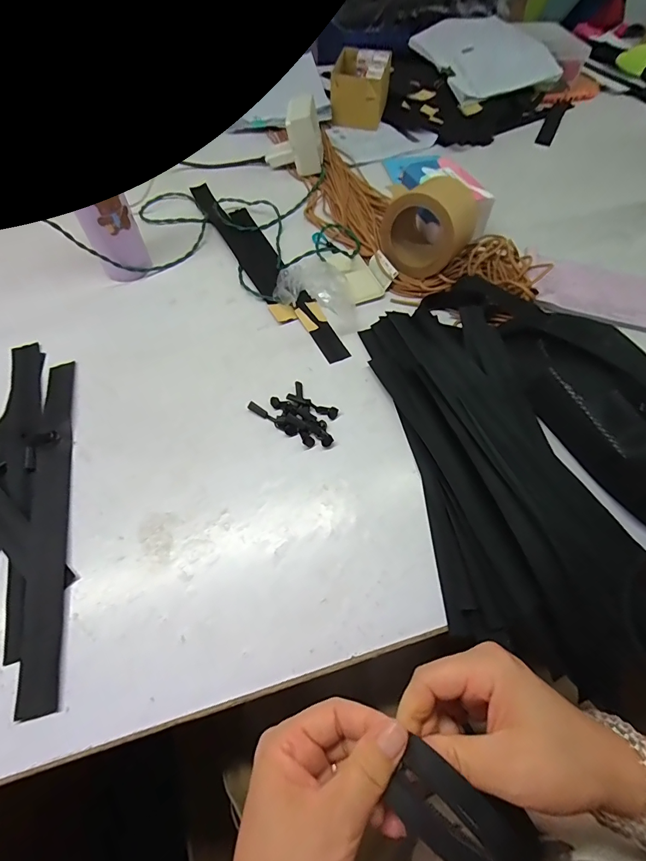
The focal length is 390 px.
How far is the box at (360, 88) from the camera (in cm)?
79.8
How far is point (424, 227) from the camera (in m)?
0.497
